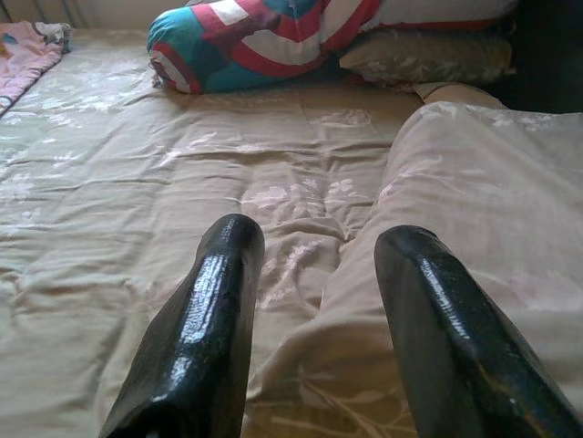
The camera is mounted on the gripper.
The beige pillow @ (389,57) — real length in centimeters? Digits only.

39.1

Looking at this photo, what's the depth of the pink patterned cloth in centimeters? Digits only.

95.2

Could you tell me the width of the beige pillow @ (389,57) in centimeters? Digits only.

10.6

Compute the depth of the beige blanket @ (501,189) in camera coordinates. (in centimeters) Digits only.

42.7

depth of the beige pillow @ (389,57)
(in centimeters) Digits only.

79.6

